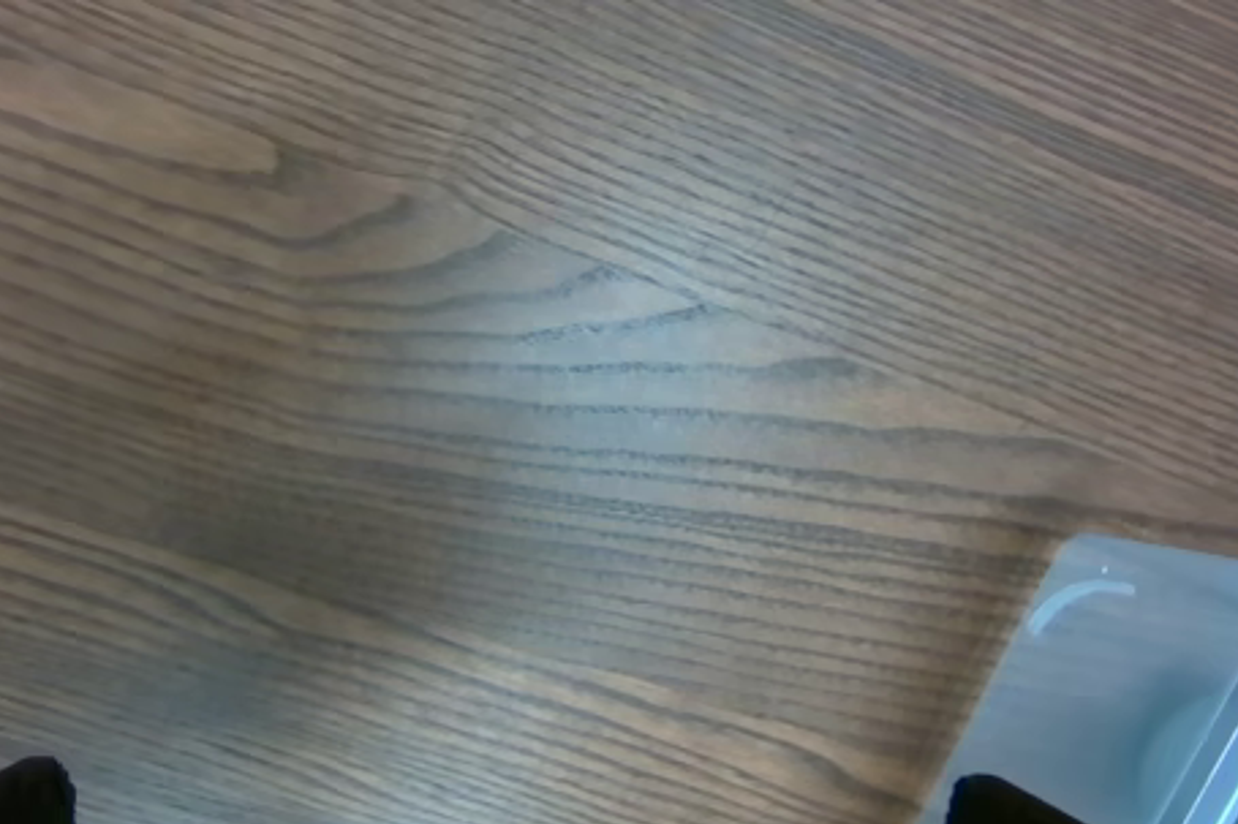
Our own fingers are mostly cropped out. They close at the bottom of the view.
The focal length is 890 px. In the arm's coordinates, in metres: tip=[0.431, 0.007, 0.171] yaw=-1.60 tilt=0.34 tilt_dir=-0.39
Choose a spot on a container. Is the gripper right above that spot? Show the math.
Container: at (1174, 643)
Going straight down, the gripper lands at: (439, 523)
Offset right in the picture ≈ 0.254 m
Offset up in the picture ≈ -0.046 m
Picture right, in the arm's axes = (cos(yaw), sin(yaw)) = (cos(-1.60), sin(-1.60)) = (-0.029, -1.000)
Picture up, in the arm's axes = (-sin(yaw), cos(yaw)) = (1.000, -0.029)
Move = offset right * picture right + offset up * picture up = 0.254 * (-0.029, -1.000) + (-0.046) * (1.000, -0.029) = (-0.053, -0.253) m
Goal = tip + move = (0.431, 0.007) + (-0.053, -0.253) = (0.378, -0.246) m
Length of the move = sqrt((-0.053)^2 + (-0.253)^2) = 0.258 m
Lined up (within 0.02 m)? 0.258 >= 0.02, so no
